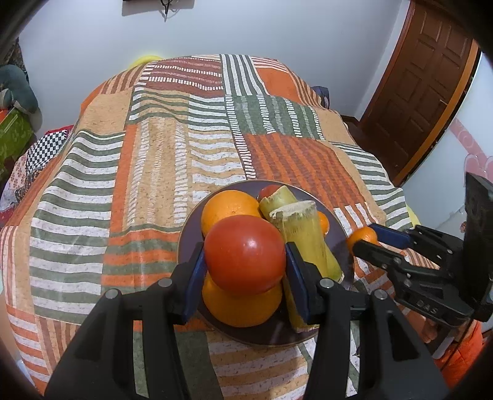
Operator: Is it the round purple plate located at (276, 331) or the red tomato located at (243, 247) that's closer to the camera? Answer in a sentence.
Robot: Between the round purple plate located at (276, 331) and the red tomato located at (243, 247), the one more in the foreground is the red tomato.
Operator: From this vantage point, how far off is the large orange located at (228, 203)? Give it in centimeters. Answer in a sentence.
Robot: The large orange located at (228, 203) appears at a camera distance of 17.5 cm.
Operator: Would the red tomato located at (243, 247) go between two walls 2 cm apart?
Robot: No.
